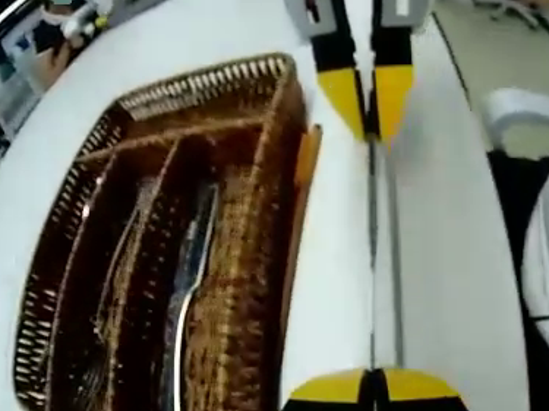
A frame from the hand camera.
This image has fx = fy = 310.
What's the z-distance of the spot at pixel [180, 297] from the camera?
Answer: 204 millimeters
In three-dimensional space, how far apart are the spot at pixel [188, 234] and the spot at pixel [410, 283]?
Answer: 164 millimeters
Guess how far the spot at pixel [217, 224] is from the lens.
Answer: 234 millimeters
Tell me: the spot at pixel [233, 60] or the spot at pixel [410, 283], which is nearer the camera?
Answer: the spot at pixel [410, 283]
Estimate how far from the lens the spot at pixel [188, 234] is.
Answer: 233 millimeters
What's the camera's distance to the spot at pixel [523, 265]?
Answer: 247 millimeters
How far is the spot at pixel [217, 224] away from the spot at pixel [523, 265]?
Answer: 310 millimeters
